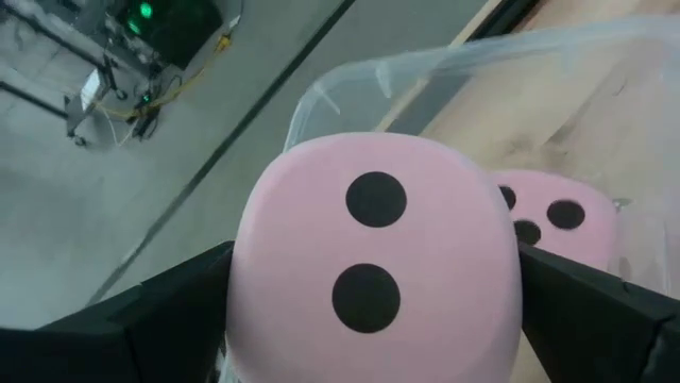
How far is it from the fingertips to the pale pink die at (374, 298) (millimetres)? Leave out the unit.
26
